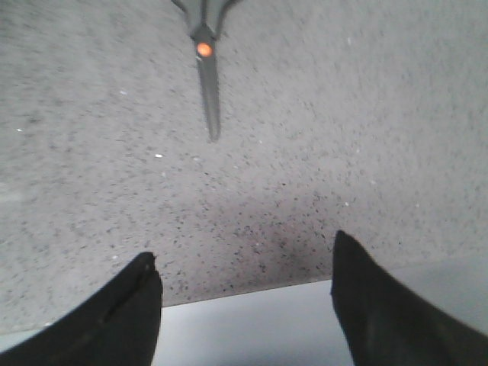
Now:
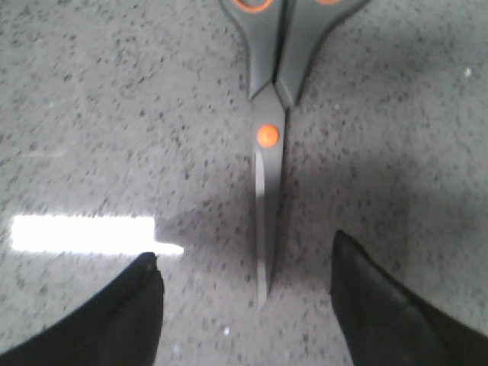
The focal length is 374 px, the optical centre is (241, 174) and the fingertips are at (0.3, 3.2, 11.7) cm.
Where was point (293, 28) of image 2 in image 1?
out of view
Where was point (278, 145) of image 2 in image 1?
[211, 56]
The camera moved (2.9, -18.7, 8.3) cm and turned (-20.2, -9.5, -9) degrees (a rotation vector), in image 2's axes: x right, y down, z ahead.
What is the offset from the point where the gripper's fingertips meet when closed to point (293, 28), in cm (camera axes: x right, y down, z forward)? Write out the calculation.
Same point in image 1: out of view, so can't triangulate
Depth ~ 17.2 cm
Right of the camera = (x - centre x) * depth / focal length = (293 - 241) * 17.2 / 374 = 2.4 cm
Down from the camera = (y - centre y) * depth / focal length = (28 - 174) * 17.2 / 374 = -6.7 cm
Offset = (right, down, depth) - fingertips = (2.4, -6.7, 17.2) - (0.3, 3.2, 11.7) = (2.1, -9.9, 5.5) cm
Between the fingers? no
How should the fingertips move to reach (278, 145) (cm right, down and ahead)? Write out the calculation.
Same point in image 1: (211, 56)
Lens distortion: small
Without the rotation = (211, 56) rotated by (20.2, 9.5, 9) degrees = (309, -115)
Parallax in y = -115 - 145 = -260 px
Pixels from centre = -115 - 174 = -289 px
Depth = (focal length * move down - pixels from centre * move ahead) / parallax = (374 * (-18.7) - (-289) * 8.3) / (-260) = (-6993.8 - (-2398.7)) / (-260) = -4595.1 / (-260) = 17.7 cm
Right of the camera = (x - centre x) * depth / focal length = (278 - 241) * 17.7 / 374 = 1.8 cm
Down from the camera = (y - centre y) * depth / focal length = (145 - 174) * 17.7 / 374 = -1.4 cm
Offset = (right, down, depth) - fingertips = (1.8, -1.4, 17.7) - (0.3, 3.2, 11.7) = (1.5, -4.6, 6.0) cm
Between the fingers? no
